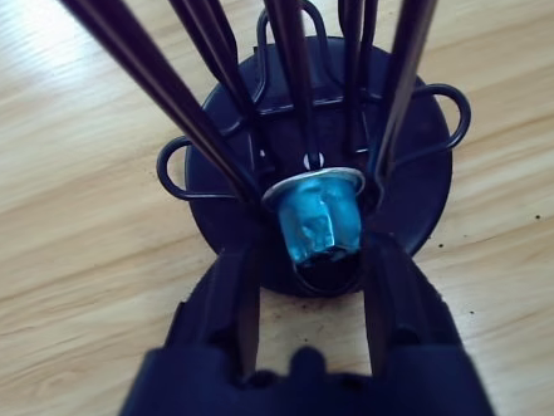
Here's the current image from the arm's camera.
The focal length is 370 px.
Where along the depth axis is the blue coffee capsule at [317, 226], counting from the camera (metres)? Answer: The depth is 0.119m.
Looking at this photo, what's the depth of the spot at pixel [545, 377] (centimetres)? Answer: It's about 12.9cm away.
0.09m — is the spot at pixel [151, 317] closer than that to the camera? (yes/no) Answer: no
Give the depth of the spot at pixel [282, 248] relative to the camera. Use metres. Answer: 0.150m or so.
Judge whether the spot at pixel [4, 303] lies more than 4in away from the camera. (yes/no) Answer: yes
